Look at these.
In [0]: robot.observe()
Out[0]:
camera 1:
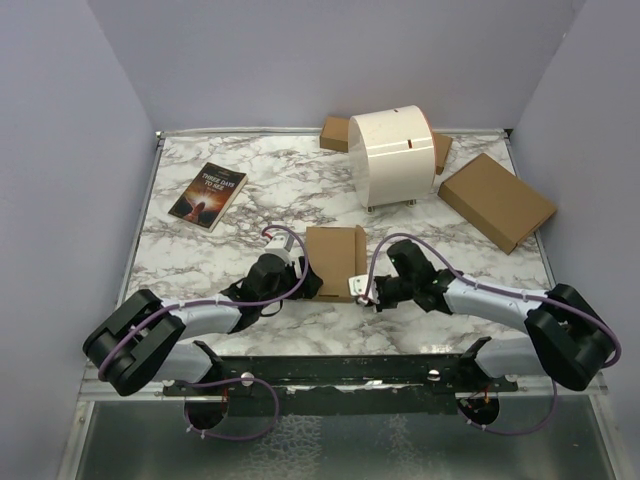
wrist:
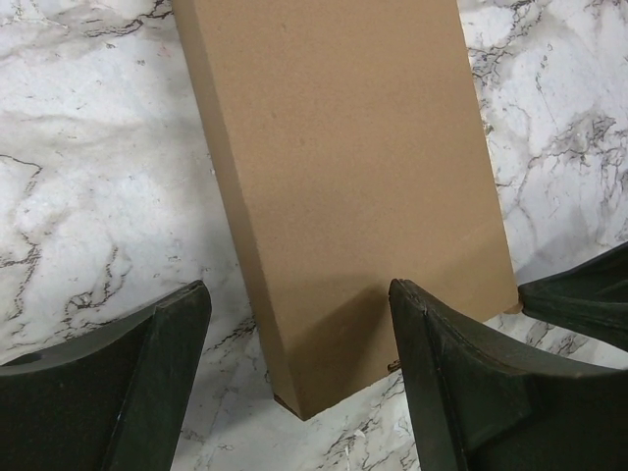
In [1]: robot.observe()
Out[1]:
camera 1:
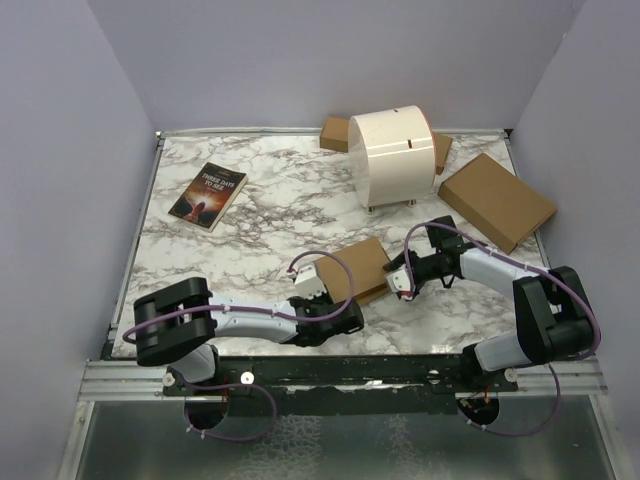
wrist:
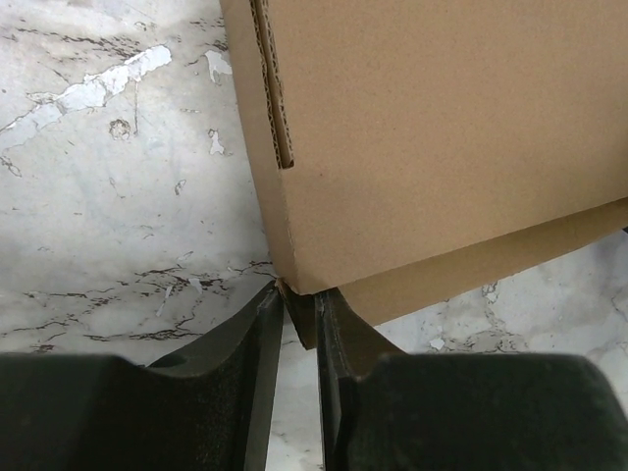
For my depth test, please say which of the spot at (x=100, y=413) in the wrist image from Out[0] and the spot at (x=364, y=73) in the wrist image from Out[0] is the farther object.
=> The spot at (x=364, y=73) in the wrist image from Out[0]
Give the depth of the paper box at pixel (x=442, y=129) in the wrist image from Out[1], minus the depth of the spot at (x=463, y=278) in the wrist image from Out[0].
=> -4.8 centimeters
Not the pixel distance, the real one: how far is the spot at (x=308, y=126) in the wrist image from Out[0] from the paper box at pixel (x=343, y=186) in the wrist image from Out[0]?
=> Approx. 2.6 centimeters
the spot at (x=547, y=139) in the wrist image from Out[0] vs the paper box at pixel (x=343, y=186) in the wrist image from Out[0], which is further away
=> The spot at (x=547, y=139) in the wrist image from Out[0]
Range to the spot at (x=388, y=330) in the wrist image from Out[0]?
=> Approx. 15.7 centimeters
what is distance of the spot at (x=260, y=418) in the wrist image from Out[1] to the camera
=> Approx. 9.3 centimeters
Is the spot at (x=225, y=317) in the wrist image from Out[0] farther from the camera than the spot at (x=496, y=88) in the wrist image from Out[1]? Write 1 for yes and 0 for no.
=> 1
